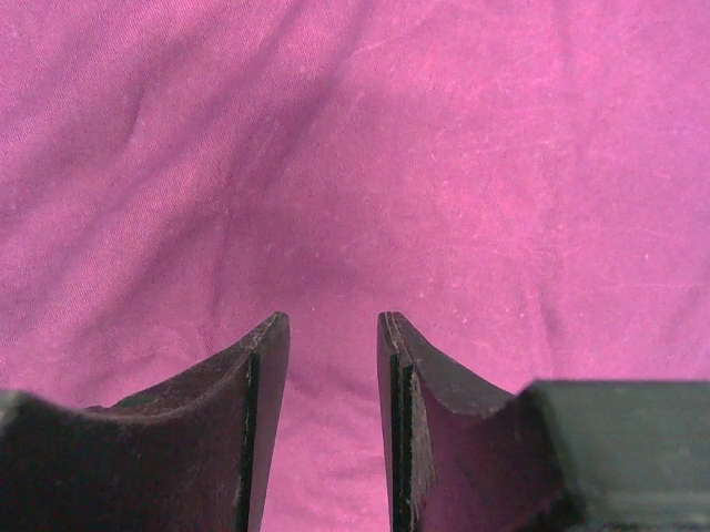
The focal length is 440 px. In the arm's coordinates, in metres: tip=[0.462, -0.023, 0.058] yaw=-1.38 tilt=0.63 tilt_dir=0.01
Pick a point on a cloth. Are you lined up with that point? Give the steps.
Cloth: pixel (484, 169)
Spot straight below the gripper: (322, 286)
Error right in the image ≈ 0.068 m
Error up in the image ≈ 0.049 m
Image right, in the arm's axes = (cos(yaw), sin(yaw)) = (cos(-1.38), sin(-1.38)) = (0.190, -0.982)
Image up, in the arm's axes = (-sin(yaw), cos(yaw)) = (0.982, 0.190)
Move = error right * image right + error up * image up = 0.068 * (0.190, -0.982) + 0.049 * (0.982, 0.190) = (0.061, -0.057) m
Target = tip + move = (0.462, -0.023) + (0.061, -0.057) = (0.523, -0.080) m
Distance to move = sqrt(0.061^2 + (-0.057)^2) = 0.083 m
Lined up (within 0.02 m)? 0.083 >= 0.02, so no
